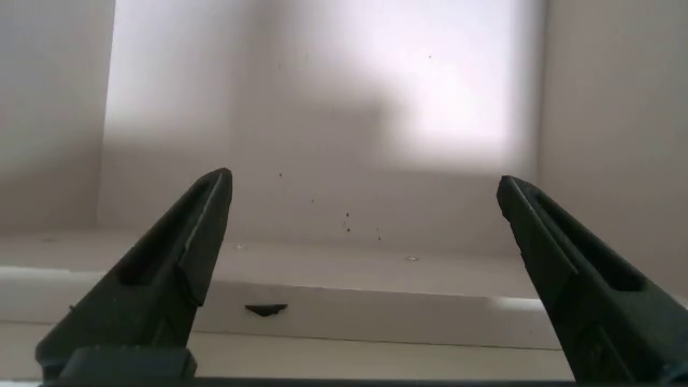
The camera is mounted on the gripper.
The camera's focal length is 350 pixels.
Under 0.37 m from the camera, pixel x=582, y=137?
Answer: Yes.
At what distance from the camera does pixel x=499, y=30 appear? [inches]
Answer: It's roughly 10.8 in from the lens.
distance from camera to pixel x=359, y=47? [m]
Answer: 0.269 m from the camera.
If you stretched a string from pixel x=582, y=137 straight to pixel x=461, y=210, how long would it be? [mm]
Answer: Straight line: 92 mm.
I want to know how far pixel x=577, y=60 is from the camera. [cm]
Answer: Close to 22.9 cm.
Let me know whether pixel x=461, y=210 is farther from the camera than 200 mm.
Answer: Yes.
